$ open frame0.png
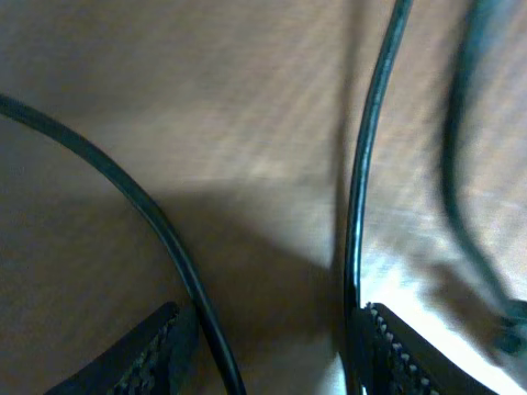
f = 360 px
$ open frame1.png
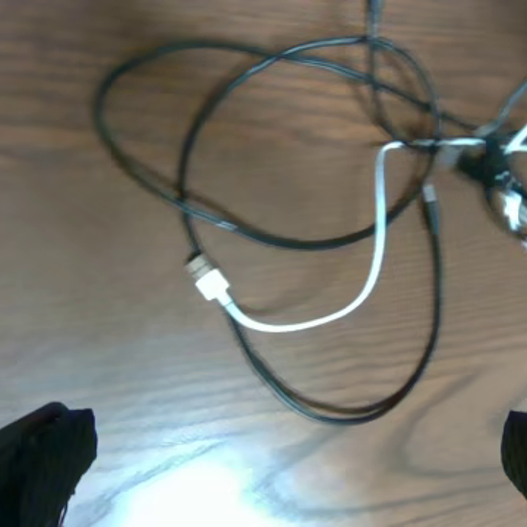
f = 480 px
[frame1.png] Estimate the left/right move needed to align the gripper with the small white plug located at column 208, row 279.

The arm's lateral step to align the jaws with the small white plug located at column 208, row 279 is 5.8cm to the left.

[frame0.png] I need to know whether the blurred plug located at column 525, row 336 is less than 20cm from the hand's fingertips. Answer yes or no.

Yes.

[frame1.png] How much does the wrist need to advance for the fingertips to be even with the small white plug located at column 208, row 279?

Along the gripper's pointing direction, the small white plug located at column 208, row 279 lies ahead of the fingertips by 19.0cm.

